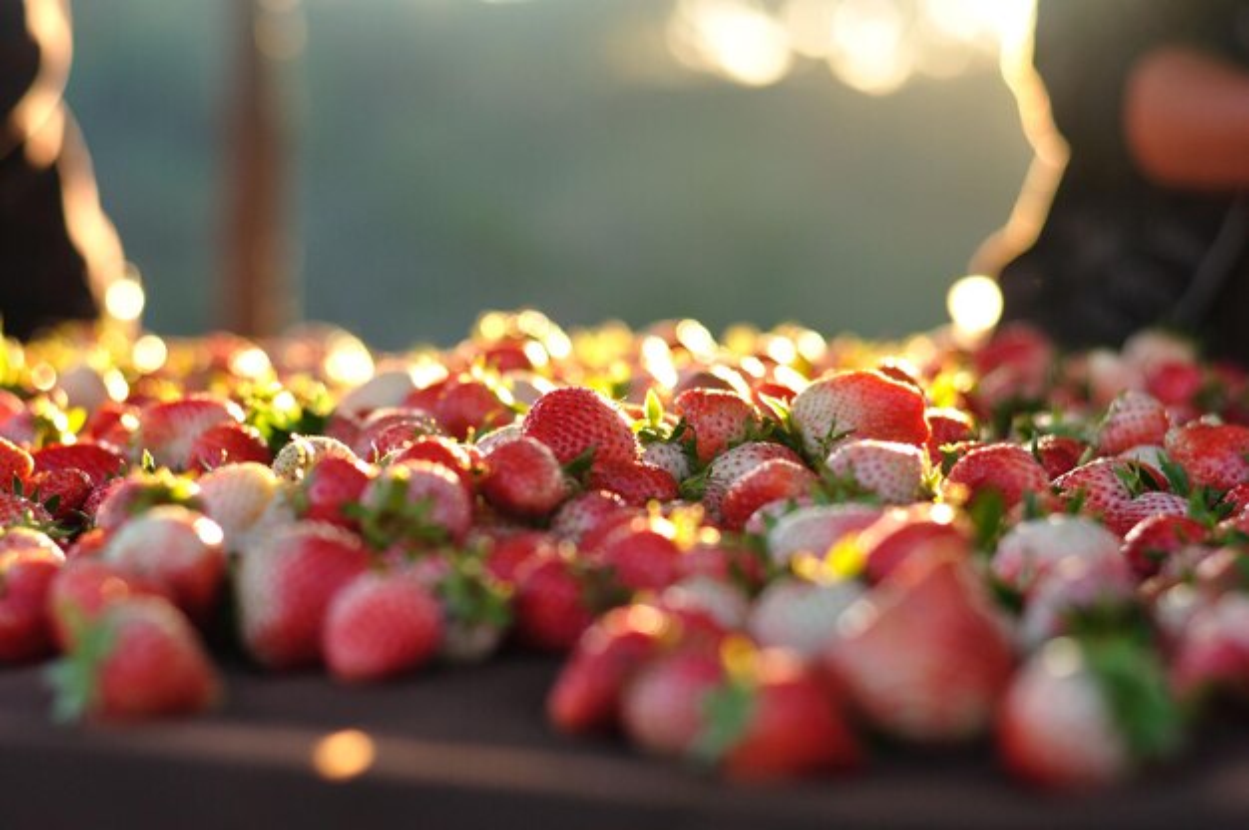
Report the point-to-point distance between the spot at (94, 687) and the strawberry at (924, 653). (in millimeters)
186 mm

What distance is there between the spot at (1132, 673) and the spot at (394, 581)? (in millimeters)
182 mm

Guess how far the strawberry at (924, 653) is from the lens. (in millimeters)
573 mm

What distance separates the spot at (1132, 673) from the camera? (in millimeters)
557 mm

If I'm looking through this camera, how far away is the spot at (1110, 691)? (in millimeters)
554 mm

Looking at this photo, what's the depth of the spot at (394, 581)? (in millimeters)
643 mm

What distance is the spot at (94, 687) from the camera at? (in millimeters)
604 mm

